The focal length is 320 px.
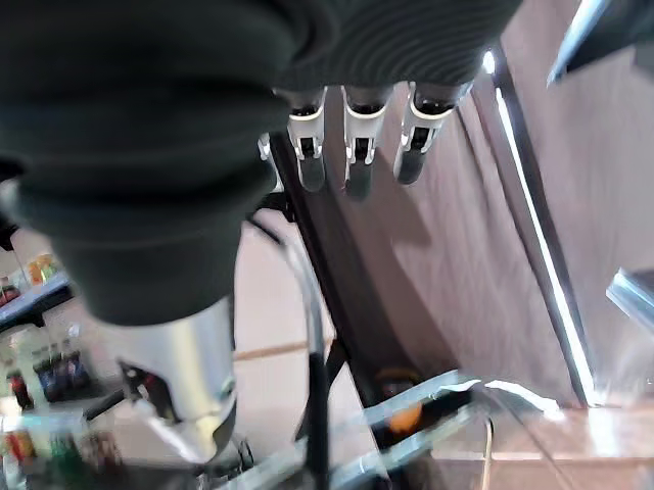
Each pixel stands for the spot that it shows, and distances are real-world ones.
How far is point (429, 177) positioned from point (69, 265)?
75.3 centimetres

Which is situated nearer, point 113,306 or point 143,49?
point 143,49

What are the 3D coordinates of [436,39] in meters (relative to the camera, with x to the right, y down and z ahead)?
(0.024, -0.042, 0.061)

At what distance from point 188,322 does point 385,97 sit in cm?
10.9

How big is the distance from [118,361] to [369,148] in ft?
0.450

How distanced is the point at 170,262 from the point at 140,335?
0.020m

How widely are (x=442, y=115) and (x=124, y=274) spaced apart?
0.423 feet

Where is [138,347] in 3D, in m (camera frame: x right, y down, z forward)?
(-0.035, 0.018, 0.066)

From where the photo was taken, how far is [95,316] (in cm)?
6.4

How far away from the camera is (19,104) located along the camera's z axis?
39 millimetres

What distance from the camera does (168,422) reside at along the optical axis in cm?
8.1

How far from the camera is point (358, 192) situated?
0.183 metres

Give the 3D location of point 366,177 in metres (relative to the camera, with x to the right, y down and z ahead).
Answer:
(0.030, -0.045, 0.175)

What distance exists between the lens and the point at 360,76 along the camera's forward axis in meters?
0.071

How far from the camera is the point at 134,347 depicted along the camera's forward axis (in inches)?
2.61

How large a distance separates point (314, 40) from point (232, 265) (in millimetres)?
44

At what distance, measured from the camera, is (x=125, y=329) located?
0.206 ft

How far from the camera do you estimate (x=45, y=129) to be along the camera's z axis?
0.040 metres

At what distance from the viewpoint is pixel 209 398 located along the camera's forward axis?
80mm
